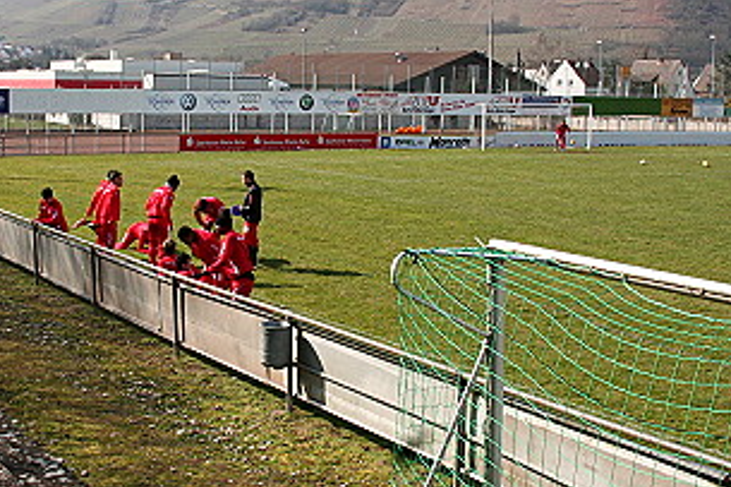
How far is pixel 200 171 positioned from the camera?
121ft

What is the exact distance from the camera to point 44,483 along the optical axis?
7.00m

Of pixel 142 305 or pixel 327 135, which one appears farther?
pixel 327 135

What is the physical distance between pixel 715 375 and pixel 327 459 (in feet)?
14.1

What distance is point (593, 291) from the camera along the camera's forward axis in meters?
12.8

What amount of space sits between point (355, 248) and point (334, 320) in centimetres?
621

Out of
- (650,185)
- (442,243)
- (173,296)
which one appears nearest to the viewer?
(173,296)

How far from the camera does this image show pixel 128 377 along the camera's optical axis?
33.1 feet

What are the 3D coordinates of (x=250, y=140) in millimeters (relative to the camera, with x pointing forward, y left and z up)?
(51997, 5588, 5006)

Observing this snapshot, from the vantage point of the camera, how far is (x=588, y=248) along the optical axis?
62.6 feet

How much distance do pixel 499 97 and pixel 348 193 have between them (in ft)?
105

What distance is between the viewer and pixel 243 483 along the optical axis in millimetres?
7484

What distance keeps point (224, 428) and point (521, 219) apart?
15487mm

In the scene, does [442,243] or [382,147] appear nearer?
[442,243]

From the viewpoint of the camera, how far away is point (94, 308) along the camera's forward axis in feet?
43.1

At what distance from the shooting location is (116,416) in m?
8.84

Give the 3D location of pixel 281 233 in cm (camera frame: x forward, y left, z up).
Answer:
(2034, 159, 18)

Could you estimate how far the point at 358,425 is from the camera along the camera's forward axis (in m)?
8.58

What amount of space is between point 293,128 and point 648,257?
48.1 metres

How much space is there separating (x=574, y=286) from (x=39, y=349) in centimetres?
623

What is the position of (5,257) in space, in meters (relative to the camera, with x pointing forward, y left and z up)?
(16.12, 5.53, -0.22)

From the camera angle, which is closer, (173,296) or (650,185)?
(173,296)

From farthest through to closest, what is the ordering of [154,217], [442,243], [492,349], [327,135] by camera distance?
1. [327,135]
2. [442,243]
3. [154,217]
4. [492,349]
